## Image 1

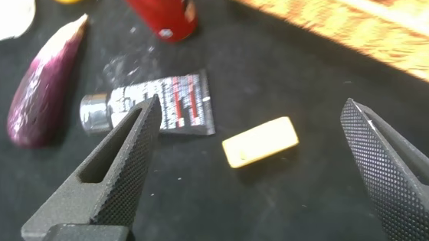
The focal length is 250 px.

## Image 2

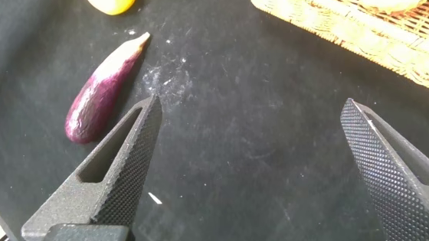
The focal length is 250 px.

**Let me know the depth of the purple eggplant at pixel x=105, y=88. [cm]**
32.1 cm.

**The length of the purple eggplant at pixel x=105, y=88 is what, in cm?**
14.9 cm.

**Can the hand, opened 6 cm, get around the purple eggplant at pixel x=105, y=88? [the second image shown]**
Yes.

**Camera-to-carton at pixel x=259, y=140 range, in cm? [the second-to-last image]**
22.6 cm.

